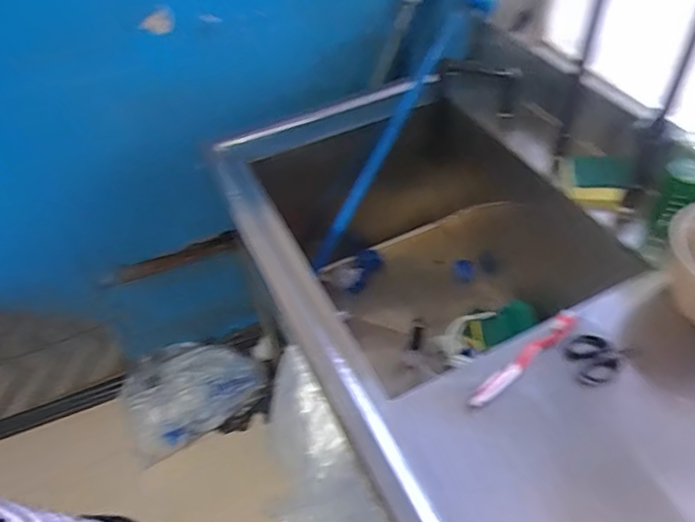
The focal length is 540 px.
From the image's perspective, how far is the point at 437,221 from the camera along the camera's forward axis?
53.35 inches

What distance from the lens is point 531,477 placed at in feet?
1.908

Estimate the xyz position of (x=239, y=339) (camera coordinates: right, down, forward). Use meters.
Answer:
(-0.369, 0.268, 1.868)

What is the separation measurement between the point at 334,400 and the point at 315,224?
22.99 inches

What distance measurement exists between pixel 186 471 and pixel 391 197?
927 mm

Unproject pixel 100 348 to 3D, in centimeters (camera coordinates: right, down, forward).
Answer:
(-87.8, 31.1, 195.2)

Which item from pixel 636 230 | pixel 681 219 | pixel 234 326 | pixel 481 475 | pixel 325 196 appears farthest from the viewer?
pixel 234 326

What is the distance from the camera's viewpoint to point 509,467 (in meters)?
0.591

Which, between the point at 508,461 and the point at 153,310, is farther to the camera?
the point at 153,310

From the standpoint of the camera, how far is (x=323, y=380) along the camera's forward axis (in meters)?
0.665

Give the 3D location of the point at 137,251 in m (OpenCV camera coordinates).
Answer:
(-0.642, -0.031, 1.668)

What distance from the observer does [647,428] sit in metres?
0.595

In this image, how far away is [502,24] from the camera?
44.09 inches

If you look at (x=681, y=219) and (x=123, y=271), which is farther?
(x=123, y=271)

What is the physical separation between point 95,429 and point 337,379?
111.6 cm

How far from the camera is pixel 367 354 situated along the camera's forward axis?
1.142 metres

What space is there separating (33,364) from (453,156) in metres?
1.648

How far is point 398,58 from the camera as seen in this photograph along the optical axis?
4.205 feet

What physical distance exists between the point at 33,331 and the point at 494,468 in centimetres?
186.3

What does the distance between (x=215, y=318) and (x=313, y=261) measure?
28.06 inches

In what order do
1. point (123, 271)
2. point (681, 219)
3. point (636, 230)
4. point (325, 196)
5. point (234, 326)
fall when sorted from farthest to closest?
1. point (234, 326)
2. point (123, 271)
3. point (325, 196)
4. point (636, 230)
5. point (681, 219)

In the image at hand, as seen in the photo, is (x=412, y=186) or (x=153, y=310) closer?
(x=412, y=186)

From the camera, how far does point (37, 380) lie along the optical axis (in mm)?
1957
